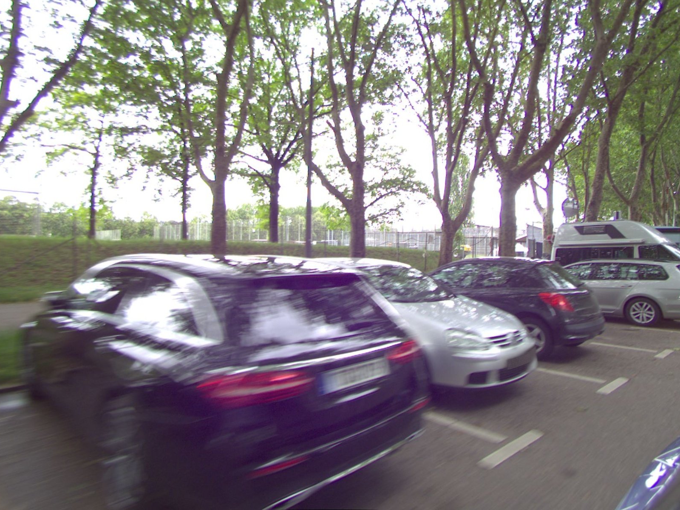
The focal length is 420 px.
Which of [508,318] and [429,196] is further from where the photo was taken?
[429,196]

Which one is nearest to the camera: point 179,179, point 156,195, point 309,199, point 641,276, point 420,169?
point 641,276

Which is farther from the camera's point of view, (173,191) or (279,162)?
(279,162)

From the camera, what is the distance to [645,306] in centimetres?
932

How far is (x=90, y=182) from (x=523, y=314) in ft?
80.5

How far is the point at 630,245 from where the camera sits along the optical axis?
1388 cm

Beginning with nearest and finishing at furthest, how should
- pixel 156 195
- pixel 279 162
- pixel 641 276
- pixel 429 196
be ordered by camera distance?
pixel 641 276
pixel 156 195
pixel 279 162
pixel 429 196

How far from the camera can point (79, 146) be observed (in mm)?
24827

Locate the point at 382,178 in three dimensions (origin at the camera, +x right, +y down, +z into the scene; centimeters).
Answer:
(348, -612, 3502)

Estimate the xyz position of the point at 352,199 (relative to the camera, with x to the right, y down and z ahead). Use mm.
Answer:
(546, -2391, 18877)

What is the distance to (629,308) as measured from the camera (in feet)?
31.4

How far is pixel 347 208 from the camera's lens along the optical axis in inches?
743

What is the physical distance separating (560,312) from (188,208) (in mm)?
21079

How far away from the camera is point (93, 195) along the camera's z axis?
23668 millimetres

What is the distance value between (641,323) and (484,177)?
2828 cm

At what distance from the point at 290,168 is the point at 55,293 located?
30.2 metres

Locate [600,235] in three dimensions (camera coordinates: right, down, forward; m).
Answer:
(8.85, -0.65, 14.57)

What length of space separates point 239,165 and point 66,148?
35.7 feet

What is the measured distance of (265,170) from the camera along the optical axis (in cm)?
3162

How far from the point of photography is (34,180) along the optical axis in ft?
79.0

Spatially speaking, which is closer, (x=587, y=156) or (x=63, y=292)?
(x=63, y=292)

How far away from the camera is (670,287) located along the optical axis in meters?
9.00

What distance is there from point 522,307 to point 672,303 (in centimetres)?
496
